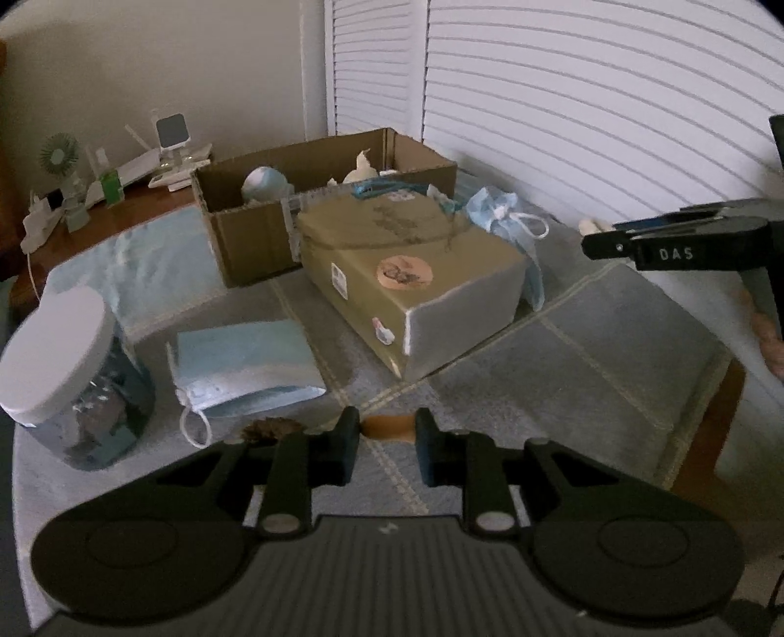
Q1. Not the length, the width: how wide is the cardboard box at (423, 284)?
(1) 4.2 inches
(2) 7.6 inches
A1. 1

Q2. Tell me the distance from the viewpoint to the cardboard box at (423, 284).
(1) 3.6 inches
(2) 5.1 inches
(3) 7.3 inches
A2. 3

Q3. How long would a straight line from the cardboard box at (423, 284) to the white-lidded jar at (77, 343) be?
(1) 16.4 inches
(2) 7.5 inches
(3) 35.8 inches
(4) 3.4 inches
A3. 2

